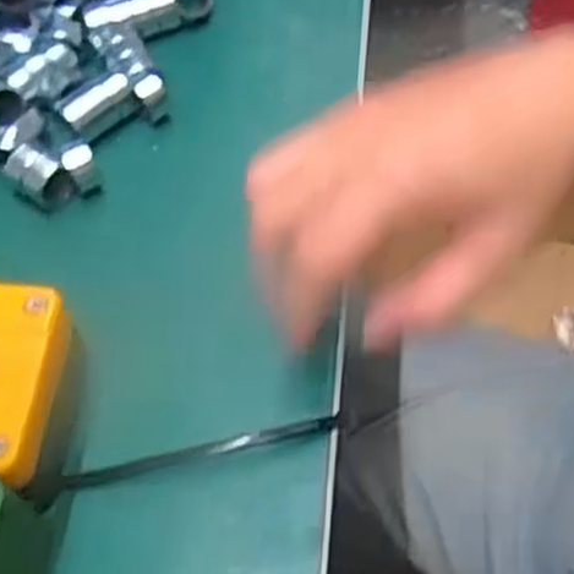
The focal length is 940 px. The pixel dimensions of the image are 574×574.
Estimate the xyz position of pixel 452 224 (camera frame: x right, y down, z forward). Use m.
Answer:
(0.056, -0.021, 0.314)

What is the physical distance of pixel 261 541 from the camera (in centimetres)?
36.4

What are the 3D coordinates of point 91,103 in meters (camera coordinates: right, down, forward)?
(-0.087, -0.083, 0.440)

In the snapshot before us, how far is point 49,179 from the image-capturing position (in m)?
0.43

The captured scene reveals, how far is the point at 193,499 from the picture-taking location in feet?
1.26

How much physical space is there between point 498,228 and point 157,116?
203 mm

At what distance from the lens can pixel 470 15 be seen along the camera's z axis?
139.4 centimetres

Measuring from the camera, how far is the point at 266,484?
379 mm

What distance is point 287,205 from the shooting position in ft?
1.06

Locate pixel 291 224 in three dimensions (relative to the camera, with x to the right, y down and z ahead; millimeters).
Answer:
(2, -21, 317)

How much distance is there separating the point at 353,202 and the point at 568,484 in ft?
0.93

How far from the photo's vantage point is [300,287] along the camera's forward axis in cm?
31.4

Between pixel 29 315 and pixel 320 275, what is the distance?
0.11m

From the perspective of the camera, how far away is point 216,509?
1.242ft

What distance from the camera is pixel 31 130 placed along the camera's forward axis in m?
0.44
